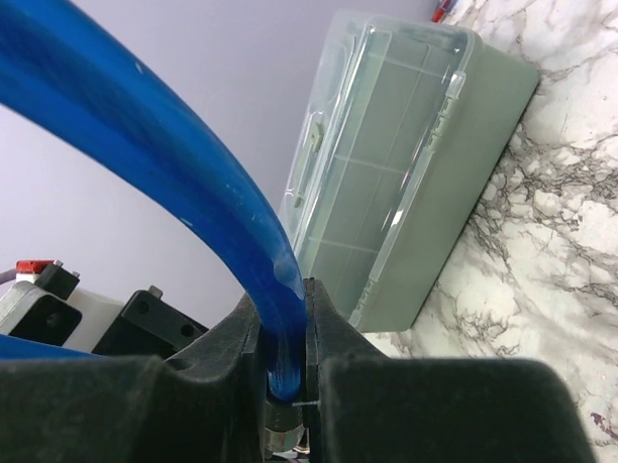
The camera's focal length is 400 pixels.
Estimate depth: point (61, 152). Round it. approximately 0.70 m
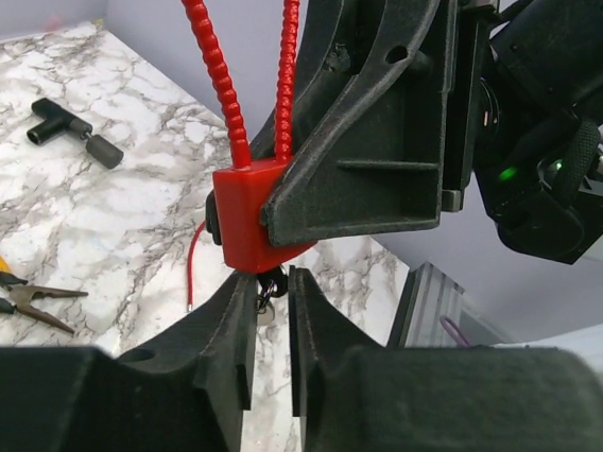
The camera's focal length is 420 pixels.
Estimate depth: point (243, 451). Round it. approximately 0.42 m
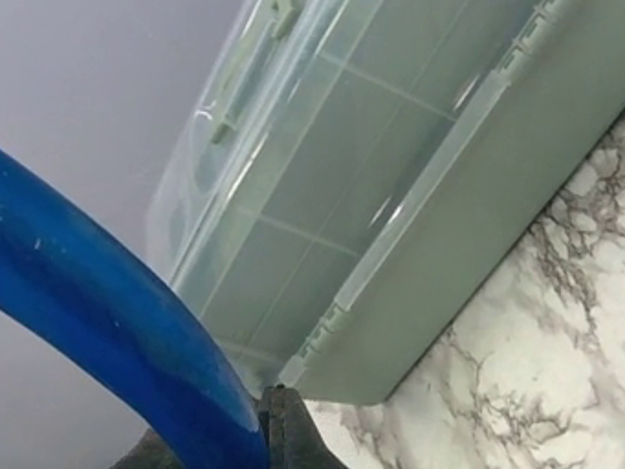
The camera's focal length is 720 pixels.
Estimate depth: point (149, 354). Round it. approximately 0.08 m
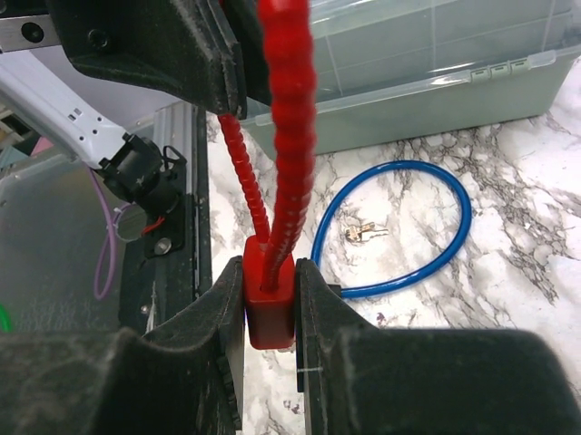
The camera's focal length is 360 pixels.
Estimate depth: point (290, 388). Round it. approximately 0.39 m
